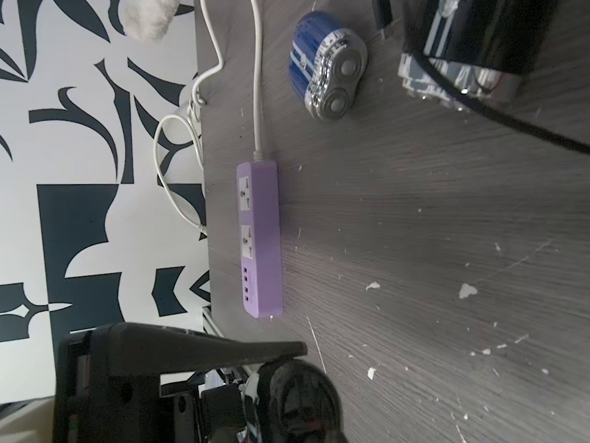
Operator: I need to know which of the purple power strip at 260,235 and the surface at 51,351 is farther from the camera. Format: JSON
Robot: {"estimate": "surface at 51,351"}
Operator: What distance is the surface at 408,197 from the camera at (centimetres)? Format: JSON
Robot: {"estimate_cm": 22.0}
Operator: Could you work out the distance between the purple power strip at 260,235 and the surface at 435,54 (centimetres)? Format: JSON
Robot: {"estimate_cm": 26.4}
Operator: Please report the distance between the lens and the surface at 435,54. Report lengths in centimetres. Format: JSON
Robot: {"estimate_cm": 15.6}
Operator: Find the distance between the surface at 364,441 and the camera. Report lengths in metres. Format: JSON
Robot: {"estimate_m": 0.276}
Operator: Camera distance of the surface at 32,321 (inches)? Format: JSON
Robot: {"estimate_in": 25.5}
